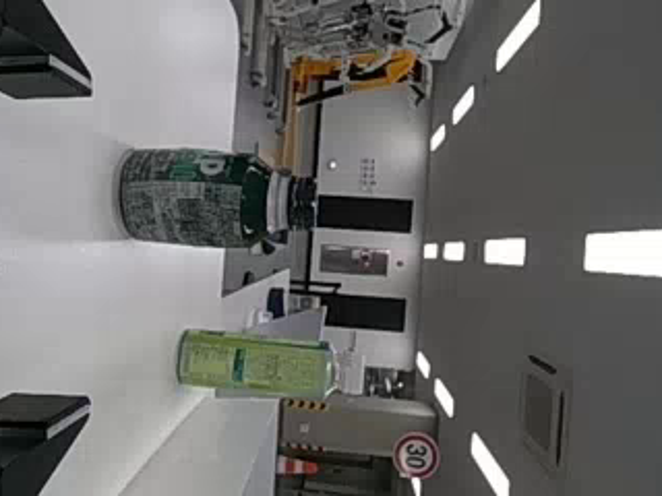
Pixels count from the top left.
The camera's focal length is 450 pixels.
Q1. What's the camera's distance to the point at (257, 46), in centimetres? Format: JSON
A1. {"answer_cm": 384}

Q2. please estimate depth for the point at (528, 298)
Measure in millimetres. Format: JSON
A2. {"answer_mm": 4511}

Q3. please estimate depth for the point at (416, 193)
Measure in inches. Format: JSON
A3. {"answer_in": 416}

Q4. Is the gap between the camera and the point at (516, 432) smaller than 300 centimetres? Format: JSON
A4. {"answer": false}

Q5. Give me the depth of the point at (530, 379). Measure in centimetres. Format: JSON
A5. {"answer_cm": 427}

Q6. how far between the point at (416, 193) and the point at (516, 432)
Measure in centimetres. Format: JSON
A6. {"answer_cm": 679}

